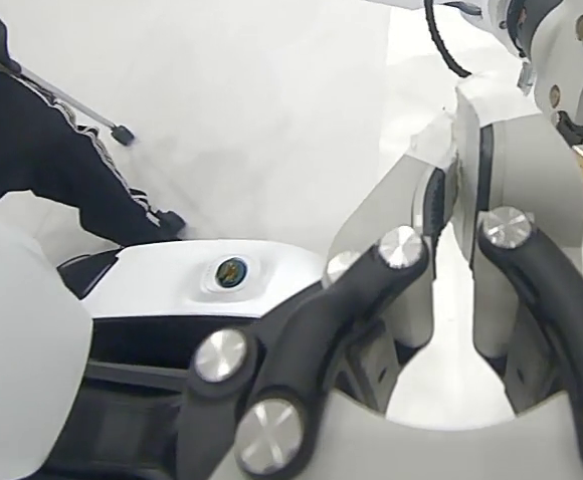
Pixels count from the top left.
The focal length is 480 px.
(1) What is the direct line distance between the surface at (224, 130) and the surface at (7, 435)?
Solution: 150 centimetres
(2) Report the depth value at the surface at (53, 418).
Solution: 46 centimetres
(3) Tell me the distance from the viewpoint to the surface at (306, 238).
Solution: 146 centimetres
